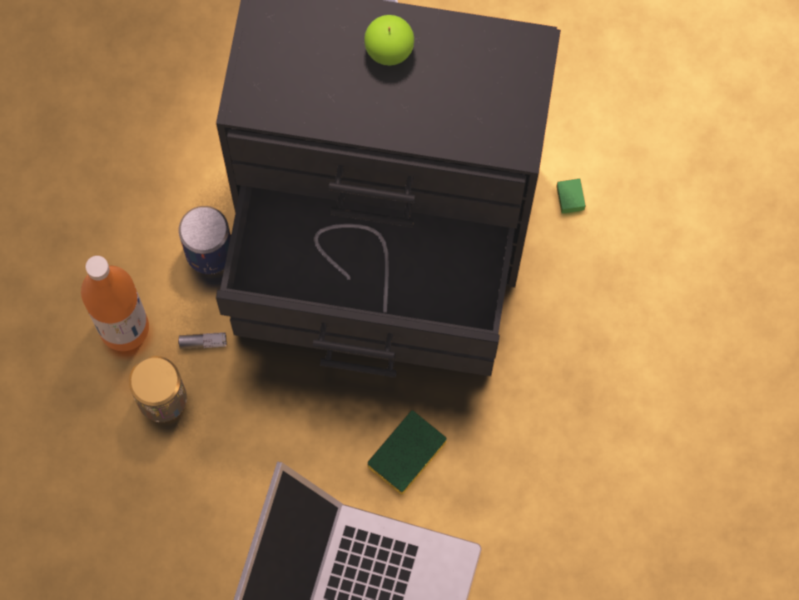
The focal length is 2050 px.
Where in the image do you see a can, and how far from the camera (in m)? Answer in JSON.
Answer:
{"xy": [157, 388], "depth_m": 2.943}

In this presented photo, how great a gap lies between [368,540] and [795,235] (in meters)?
0.802

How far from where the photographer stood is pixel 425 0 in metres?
3.239

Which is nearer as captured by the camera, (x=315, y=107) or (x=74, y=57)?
(x=315, y=107)

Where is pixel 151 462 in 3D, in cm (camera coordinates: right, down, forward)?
(-36.5, 24.0, 302.4)

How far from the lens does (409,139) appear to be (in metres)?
2.638

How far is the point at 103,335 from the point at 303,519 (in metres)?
0.408

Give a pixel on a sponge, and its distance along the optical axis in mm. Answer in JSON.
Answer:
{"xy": [406, 452], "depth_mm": 3004}

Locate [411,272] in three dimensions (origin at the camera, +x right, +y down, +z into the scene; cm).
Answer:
(1.7, -3.9, 289.2)

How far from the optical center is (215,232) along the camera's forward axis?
301.1 centimetres

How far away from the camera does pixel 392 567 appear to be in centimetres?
296.9

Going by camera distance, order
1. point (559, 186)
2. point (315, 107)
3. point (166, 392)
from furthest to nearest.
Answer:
point (559, 186) > point (166, 392) > point (315, 107)

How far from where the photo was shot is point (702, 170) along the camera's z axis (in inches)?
124.44

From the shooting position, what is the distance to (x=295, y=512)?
2.880 m

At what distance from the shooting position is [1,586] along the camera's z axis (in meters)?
2.971

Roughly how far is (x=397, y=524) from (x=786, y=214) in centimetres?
76.5

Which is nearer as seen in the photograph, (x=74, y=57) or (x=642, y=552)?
(x=642, y=552)

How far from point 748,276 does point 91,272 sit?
39.36 inches

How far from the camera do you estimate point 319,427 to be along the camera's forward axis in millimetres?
3041
